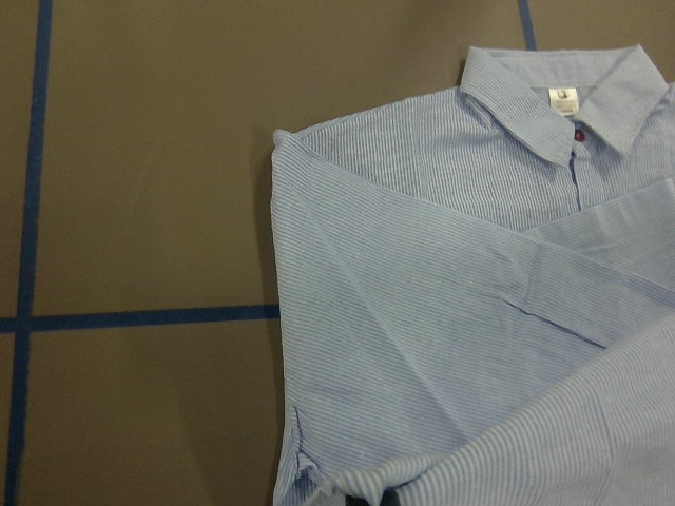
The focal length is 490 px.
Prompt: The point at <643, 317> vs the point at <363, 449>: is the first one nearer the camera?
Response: no

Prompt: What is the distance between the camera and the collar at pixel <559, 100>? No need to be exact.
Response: Roughly 42 centimeters.

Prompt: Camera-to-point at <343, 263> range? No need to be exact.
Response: Roughly 35 centimeters.

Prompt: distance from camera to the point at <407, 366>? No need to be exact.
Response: That's 35 centimeters.

